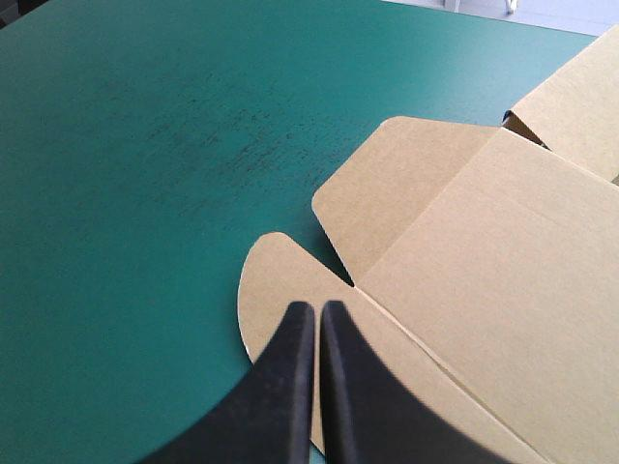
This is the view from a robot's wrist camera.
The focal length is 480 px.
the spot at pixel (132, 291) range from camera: 422 millimetres.
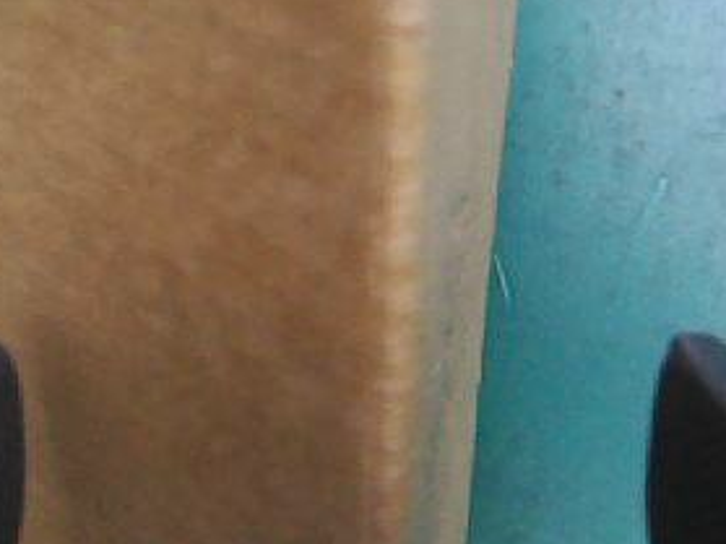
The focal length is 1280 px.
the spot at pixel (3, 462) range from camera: 117 millimetres.
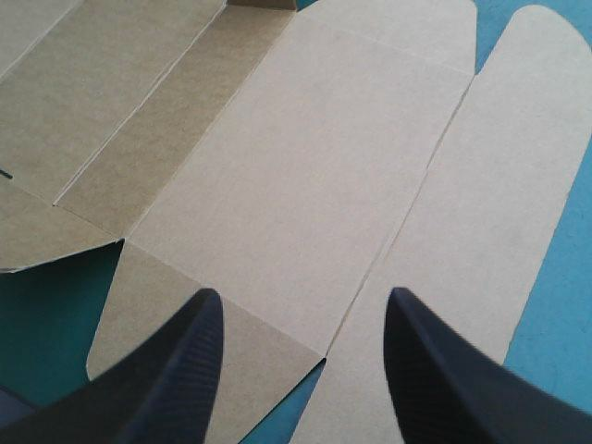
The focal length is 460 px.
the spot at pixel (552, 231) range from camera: 334 millimetres.
